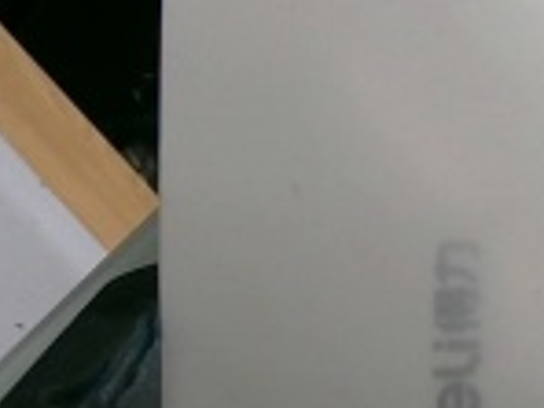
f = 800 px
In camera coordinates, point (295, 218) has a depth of 8 cm.
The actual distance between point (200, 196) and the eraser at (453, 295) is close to 3 cm.
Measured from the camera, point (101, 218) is 42 cm away.
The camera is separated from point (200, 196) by 9 cm.
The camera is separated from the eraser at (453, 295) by 8 cm.
